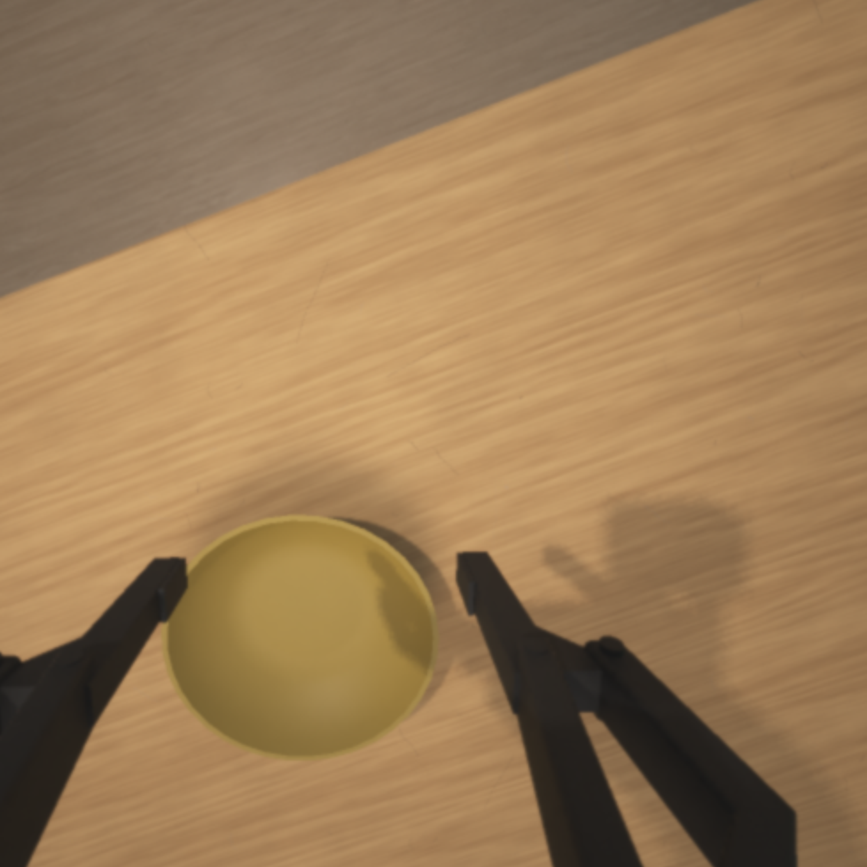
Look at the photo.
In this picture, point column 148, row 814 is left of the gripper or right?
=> I'm going with left.
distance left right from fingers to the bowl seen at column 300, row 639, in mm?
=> Looks like 25 mm to the left.
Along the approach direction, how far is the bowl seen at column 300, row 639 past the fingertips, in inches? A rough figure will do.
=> 5 in.
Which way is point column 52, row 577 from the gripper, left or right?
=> left
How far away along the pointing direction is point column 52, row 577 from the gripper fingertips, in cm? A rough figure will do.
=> Approx. 14 cm.
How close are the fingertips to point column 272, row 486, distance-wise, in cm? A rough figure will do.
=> It's 15 cm.
